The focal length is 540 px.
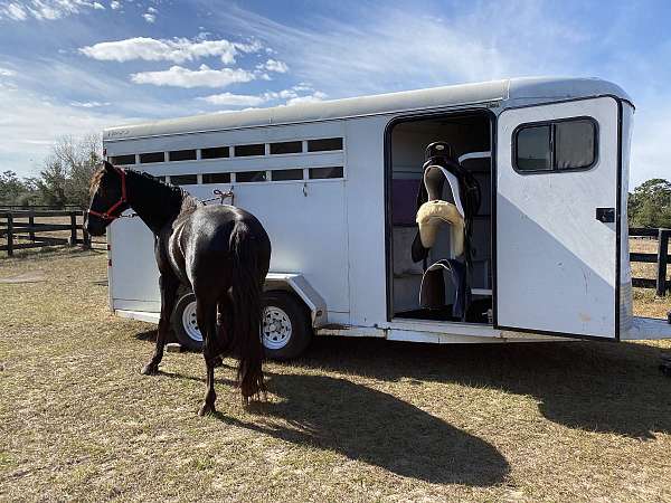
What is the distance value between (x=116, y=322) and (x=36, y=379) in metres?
2.52

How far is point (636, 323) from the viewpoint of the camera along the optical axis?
4711 millimetres

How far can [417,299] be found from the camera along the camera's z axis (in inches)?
241

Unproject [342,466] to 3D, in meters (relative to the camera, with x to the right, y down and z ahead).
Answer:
(0.05, 1.36, 3.43)

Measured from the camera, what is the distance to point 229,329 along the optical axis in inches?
199

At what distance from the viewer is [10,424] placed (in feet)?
13.6

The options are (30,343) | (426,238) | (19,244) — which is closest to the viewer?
(426,238)

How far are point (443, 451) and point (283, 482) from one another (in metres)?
1.11

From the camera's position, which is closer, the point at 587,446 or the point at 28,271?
the point at 587,446

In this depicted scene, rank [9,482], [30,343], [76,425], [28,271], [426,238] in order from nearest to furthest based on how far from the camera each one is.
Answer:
[9,482] < [76,425] < [426,238] < [30,343] < [28,271]

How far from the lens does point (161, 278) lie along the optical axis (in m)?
5.45

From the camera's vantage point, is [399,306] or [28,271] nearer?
[399,306]

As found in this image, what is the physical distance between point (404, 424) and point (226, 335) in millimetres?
1858

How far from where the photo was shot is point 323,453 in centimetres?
362

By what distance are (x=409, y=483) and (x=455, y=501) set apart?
305 millimetres

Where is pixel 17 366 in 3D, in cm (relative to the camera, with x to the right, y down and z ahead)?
(-332, 119, 565)

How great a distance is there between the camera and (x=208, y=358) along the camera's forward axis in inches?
174

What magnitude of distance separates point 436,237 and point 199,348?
2915mm

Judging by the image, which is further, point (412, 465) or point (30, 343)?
point (30, 343)

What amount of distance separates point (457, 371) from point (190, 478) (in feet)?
9.60

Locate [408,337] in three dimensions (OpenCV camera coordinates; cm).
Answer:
(70, 81, 516)

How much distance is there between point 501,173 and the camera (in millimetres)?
4637

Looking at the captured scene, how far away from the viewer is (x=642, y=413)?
4.23m
